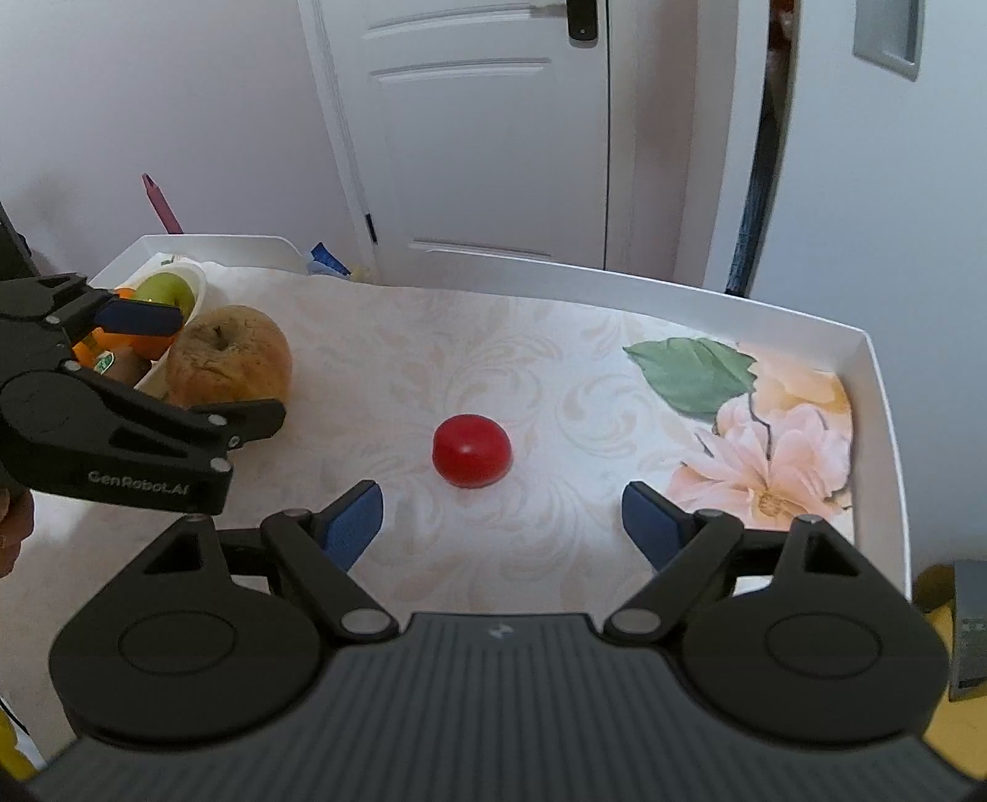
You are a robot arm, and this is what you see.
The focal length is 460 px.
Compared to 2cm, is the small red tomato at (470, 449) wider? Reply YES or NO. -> YES
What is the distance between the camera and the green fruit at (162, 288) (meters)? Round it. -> 0.26m.
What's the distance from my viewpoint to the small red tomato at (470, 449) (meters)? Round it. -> The small red tomato at (470, 449) sits about 0.19m away.
